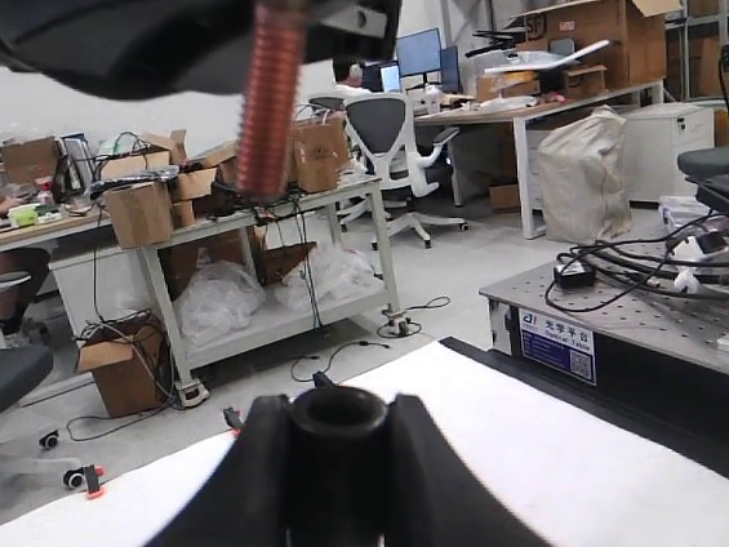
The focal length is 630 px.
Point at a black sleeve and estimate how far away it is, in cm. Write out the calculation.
Pixel: (332, 505)
Edges: (292, 488), (385, 492)
Apparent size = sqrt((385 - 292)**2 + (492 - 488)**2) = 93 px
Actual size ~ 1.6 cm
Depth = focal length * actual size / apparent size = 630 * 1.6 / 93 = 10.8 cm
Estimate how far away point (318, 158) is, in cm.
249.8
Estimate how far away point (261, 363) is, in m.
2.624
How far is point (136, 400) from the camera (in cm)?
237.7
